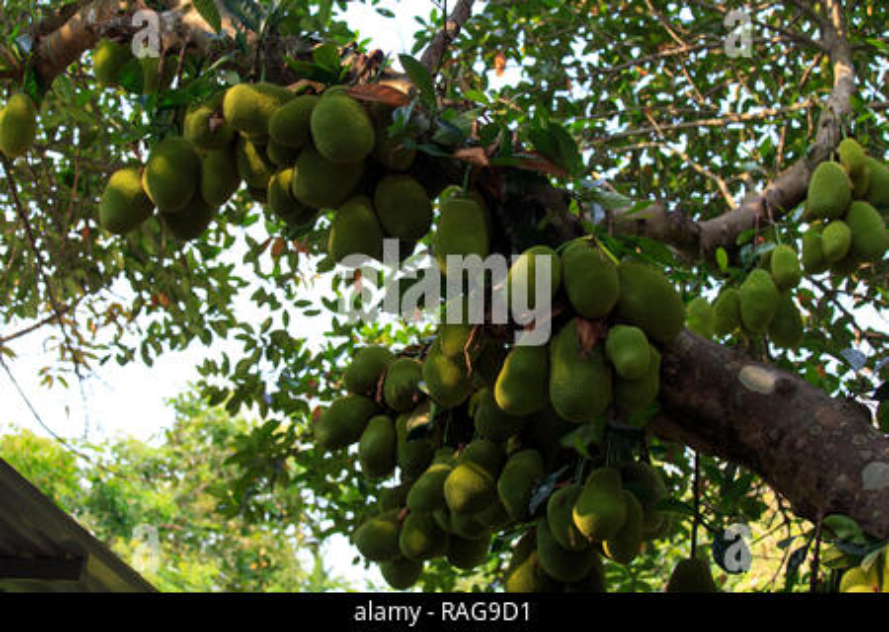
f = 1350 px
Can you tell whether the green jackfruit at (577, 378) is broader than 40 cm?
no
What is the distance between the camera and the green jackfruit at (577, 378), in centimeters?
Maybe 462.0 cm.
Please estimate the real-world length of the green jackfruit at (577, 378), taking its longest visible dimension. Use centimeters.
Approximately 34.0 cm.
